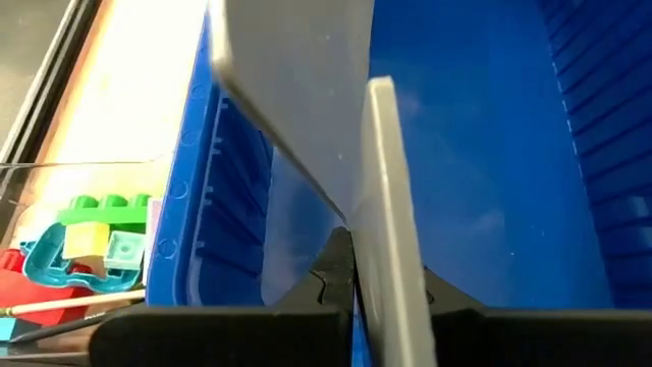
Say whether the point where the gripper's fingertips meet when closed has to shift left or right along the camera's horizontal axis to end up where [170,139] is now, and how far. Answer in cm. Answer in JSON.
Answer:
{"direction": "left", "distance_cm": 20.6}

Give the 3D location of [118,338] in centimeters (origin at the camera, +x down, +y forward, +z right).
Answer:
(1.6, 3.4, -2.2)

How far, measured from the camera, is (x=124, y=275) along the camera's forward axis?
1.065ft

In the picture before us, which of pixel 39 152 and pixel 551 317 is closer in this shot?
pixel 551 317

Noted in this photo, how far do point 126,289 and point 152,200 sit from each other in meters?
0.088

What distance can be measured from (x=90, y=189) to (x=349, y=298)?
0.428 m

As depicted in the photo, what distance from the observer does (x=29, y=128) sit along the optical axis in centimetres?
39.4

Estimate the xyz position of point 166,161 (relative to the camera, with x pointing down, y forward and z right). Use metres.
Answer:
(-0.030, 0.399, -0.196)

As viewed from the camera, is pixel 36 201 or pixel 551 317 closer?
pixel 551 317

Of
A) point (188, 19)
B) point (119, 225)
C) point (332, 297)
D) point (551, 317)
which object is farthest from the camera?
point (188, 19)

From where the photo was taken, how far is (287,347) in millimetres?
35

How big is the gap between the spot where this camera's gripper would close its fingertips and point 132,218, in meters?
0.311

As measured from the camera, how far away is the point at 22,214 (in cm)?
36.7

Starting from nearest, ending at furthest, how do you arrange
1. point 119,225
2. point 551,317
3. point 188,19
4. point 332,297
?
1. point 551,317
2. point 332,297
3. point 119,225
4. point 188,19

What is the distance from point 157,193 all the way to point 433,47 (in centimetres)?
38.7

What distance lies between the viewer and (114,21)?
18.27 inches

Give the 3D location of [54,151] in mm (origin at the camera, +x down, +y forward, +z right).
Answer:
(-42, 397, -333)

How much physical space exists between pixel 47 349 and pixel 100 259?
3.52 inches

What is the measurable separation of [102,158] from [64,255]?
0.135 meters

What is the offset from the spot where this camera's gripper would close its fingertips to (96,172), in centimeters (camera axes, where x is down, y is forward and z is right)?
(-3.5, 28.1, -28.7)

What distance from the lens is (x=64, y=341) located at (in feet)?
0.996

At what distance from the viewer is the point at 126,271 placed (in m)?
0.327

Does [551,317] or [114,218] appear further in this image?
[114,218]

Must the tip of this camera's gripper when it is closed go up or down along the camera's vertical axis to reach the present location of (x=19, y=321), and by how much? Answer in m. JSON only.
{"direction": "down", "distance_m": 0.105}

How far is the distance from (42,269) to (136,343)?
37.8 cm

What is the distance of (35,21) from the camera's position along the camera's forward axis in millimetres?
1437

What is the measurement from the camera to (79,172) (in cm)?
38.9
